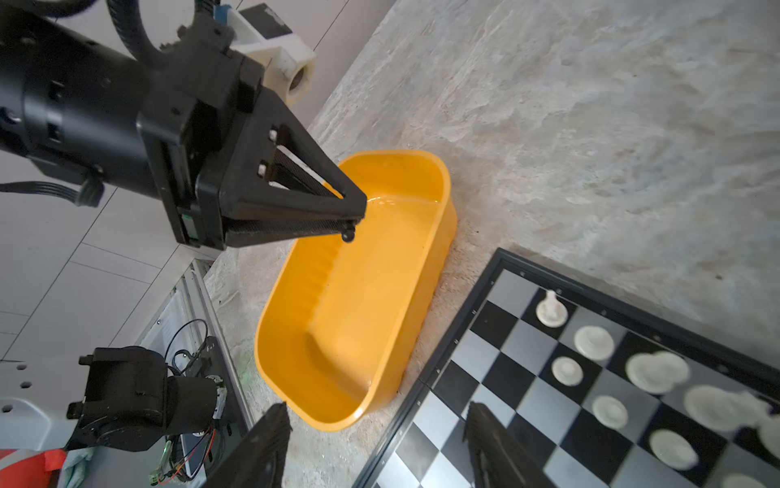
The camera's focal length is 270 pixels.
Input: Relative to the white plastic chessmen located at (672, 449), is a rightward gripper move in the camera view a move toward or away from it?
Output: toward
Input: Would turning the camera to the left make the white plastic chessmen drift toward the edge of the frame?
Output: yes
